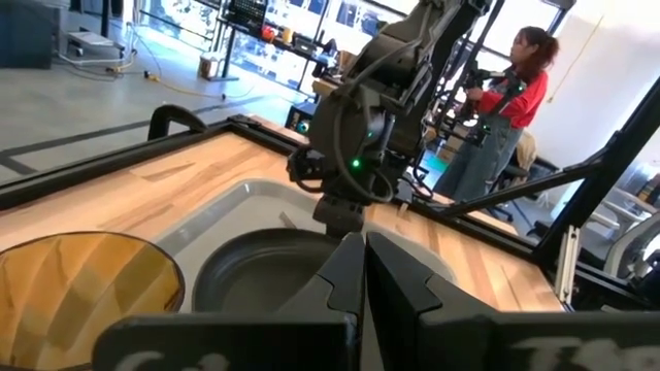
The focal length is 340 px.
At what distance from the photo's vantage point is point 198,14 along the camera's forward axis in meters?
4.055

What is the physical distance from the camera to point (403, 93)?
14.60 inches

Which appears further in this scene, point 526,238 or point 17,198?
point 526,238

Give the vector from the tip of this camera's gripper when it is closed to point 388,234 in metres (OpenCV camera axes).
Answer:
(0.081, 0.056, 0.442)

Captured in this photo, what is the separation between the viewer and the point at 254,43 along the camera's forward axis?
4.151 metres

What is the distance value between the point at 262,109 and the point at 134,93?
122.5 centimetres

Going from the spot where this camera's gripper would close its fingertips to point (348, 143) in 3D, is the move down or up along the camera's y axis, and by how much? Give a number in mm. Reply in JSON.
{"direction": "up", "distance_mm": 64}

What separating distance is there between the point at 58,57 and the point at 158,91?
2.760 feet

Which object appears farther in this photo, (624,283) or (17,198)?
(624,283)

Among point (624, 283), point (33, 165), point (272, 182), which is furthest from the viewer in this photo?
point (33, 165)

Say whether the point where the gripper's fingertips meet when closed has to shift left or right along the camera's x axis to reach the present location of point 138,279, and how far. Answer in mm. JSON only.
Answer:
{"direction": "left", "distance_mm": 133}

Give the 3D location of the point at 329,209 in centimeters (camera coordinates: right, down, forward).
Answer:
(-0.4, 2.2, 36.2)

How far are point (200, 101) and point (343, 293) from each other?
367.6 cm

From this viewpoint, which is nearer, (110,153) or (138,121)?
(110,153)

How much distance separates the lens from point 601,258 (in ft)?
5.539

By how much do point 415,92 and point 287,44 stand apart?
3521 millimetres

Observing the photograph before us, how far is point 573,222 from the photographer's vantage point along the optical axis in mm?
648

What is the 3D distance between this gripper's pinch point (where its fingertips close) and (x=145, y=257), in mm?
161

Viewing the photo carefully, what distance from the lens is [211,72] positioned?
4.056m

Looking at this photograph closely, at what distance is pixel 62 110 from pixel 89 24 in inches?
74.95

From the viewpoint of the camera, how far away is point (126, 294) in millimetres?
211

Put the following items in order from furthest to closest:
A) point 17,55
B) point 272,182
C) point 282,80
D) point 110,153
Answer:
point 282,80
point 17,55
point 272,182
point 110,153

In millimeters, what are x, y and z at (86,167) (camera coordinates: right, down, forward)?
(-305, -27, 409)

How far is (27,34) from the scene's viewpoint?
2.566 meters

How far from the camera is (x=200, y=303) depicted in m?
0.293

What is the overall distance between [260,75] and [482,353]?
178.90 inches

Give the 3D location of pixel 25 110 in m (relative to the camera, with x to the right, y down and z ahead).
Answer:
(-1.999, -0.509, 2.147)
